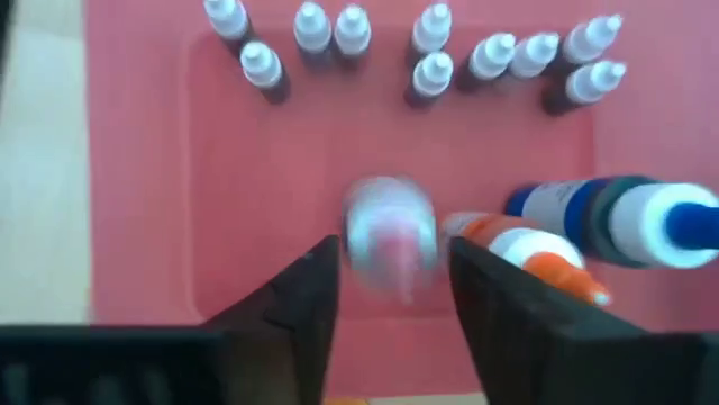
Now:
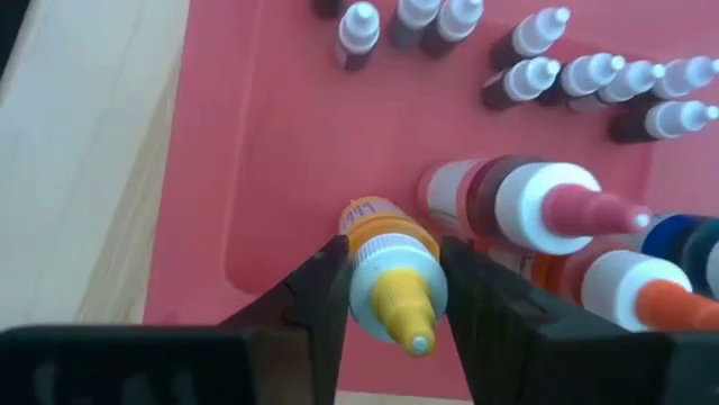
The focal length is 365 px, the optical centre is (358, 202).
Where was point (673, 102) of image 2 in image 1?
[587, 66]
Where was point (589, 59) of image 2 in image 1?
[485, 42]
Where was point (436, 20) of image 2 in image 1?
[334, 40]
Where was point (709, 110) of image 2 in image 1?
[615, 68]
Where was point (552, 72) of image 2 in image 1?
[443, 65]
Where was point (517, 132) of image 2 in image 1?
[448, 125]
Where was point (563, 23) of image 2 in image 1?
[445, 17]
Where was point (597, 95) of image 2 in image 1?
[510, 74]
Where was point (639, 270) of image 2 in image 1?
[523, 243]
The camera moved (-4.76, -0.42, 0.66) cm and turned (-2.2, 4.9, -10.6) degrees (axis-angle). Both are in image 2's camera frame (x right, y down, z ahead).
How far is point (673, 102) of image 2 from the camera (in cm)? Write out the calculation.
Same point in image 1: (587, 66)
Lens distortion: small
With the camera's turn undone = (587, 66) rotated by (2.2, -4.9, 10.6) degrees = (569, 97)
Shift in x = 569 - 673 = -104 px
Pixels from centre = 569 - 358 = 211 px
Depth = (focal length × move right - pixels from centre × move ahead) / shift = (365 × (-4.76) - 211 × 0.66) / (-104) = (-1737.4 - 139.26) / (-104) = -1876.66 / (-104) = 18.0 cm
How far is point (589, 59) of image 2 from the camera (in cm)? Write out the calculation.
Same point in image 1: (485, 42)
Lens distortion: small
With the camera's turn undone = (485, 42) rotated by (2.2, -4.9, 10.6) degrees = (481, 53)
Shift in x = 481 - 589 = -108 px
Pixels from centre = 481 - 358 = 123 px
Depth = (focal length × move right - pixels from centre × move ahead) / shift = (365 × (-4.76) - 123 × 0.66) / (-108) = (-1737.4 - 81.18) / (-108) = -1818.58 / (-108) = 16.8 cm
